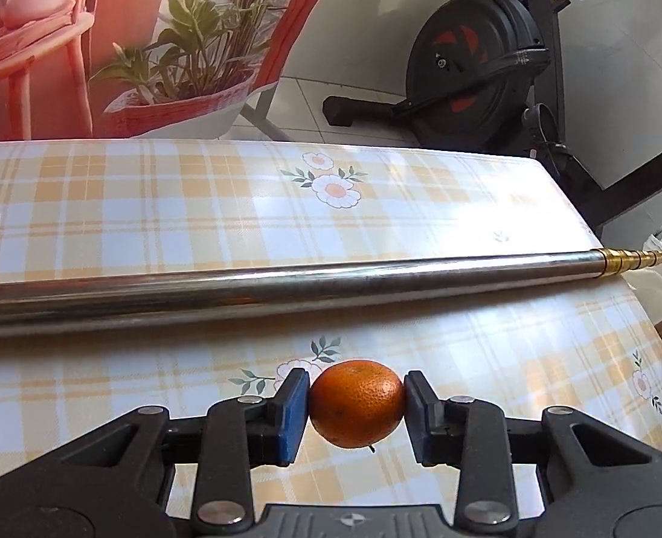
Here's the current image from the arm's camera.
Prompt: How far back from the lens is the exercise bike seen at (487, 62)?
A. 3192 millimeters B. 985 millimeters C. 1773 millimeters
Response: B

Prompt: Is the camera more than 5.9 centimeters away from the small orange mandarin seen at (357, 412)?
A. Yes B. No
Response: A

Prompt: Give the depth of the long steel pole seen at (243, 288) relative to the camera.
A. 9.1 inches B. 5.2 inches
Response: A

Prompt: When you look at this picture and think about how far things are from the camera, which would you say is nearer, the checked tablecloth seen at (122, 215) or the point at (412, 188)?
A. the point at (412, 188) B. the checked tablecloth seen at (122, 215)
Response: B

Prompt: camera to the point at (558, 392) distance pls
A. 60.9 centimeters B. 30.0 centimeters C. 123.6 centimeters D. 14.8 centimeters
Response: B

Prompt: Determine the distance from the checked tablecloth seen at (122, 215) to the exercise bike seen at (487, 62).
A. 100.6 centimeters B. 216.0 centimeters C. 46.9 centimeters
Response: A

